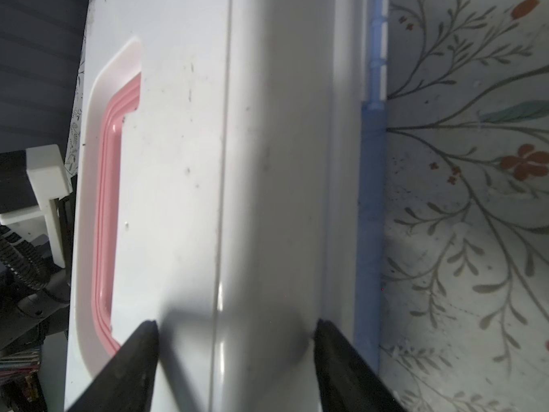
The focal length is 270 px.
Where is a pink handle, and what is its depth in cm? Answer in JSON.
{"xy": [122, 104], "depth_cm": 13.4}
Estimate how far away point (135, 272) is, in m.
0.11
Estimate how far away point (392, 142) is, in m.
0.16
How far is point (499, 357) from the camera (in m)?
0.13
